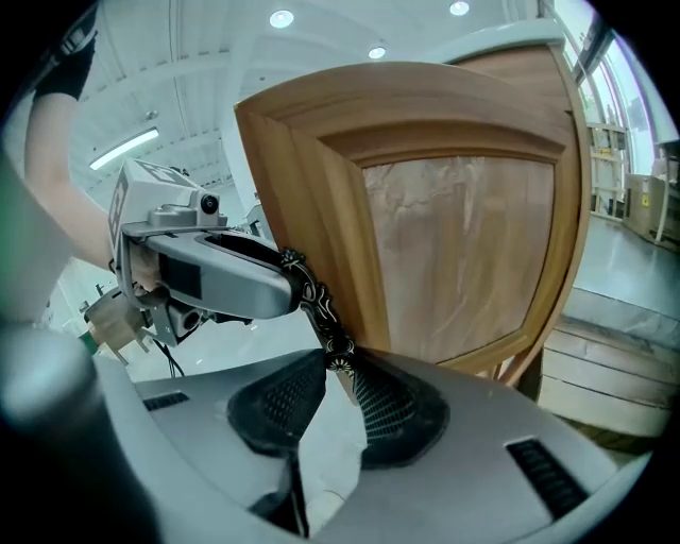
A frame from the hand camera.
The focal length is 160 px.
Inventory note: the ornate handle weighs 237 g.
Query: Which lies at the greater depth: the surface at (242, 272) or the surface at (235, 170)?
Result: The surface at (235, 170).
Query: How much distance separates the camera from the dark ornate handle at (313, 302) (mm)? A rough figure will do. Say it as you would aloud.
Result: Ninety-eight millimetres.
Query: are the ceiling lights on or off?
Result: On
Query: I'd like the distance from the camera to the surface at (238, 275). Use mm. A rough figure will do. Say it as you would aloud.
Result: Sixty-four millimetres.
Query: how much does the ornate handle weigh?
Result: 237 g
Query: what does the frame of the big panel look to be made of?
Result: Wood
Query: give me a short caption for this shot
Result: Grippers at an ornate cabinet handle
